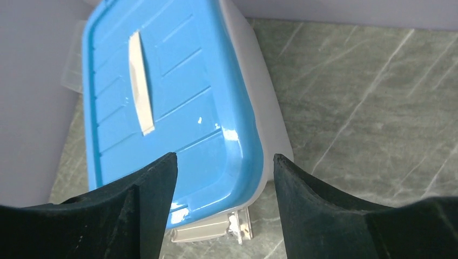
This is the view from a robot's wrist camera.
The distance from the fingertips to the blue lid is 61 mm.
